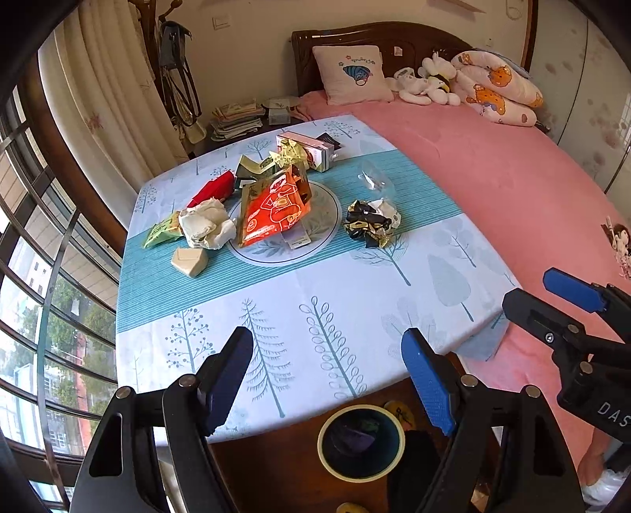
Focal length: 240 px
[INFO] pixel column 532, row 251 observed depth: 53.0 cm
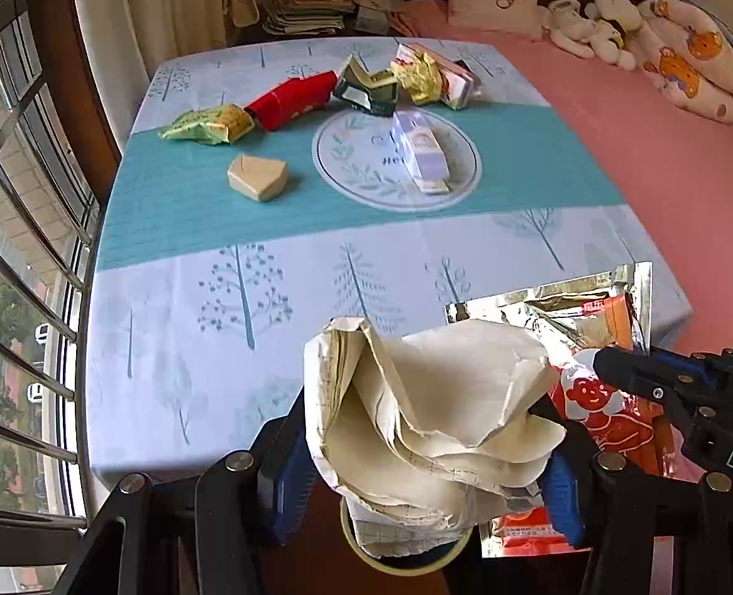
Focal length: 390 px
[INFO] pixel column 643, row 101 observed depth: 102.0 cm
